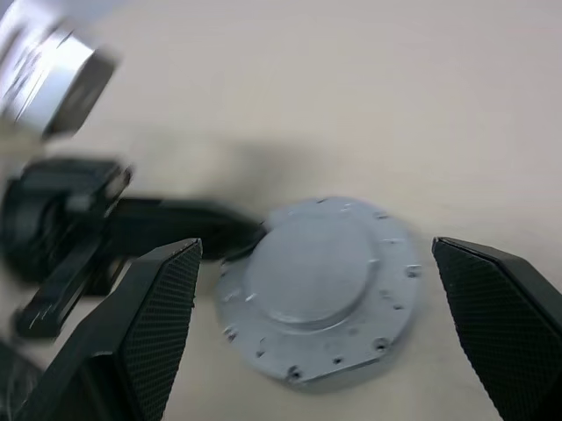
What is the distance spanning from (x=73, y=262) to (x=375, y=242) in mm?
133

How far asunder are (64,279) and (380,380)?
0.14m

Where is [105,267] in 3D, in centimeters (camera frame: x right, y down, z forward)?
(-7.6, 2.6, 15.4)

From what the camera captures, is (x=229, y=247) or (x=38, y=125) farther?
(x=229, y=247)

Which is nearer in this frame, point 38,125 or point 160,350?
point 160,350

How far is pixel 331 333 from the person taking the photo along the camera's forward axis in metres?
0.15

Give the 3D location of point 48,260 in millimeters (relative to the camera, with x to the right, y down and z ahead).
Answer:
(-93, 20, 140)

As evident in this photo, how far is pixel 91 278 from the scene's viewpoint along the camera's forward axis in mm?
147

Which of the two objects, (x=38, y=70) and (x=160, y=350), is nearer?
(x=160, y=350)

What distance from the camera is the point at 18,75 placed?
0.11m

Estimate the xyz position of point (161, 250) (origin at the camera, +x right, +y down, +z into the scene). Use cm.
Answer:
(-3.0, 1.0, 8.9)

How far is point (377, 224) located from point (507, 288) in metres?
0.11

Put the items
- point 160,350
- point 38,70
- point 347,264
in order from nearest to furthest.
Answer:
1. point 160,350
2. point 38,70
3. point 347,264

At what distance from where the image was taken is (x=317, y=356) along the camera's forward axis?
0.476 feet

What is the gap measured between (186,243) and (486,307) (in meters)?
0.07

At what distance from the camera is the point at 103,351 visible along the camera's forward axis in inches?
2.19

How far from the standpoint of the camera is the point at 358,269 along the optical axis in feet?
0.50

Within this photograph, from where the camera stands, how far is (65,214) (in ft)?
0.46

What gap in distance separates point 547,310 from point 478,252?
0.070ft

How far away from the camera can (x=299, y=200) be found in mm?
227

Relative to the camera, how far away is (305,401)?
0.16 metres

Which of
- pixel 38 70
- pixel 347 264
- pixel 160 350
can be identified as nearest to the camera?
pixel 160 350

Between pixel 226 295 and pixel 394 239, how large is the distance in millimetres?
88
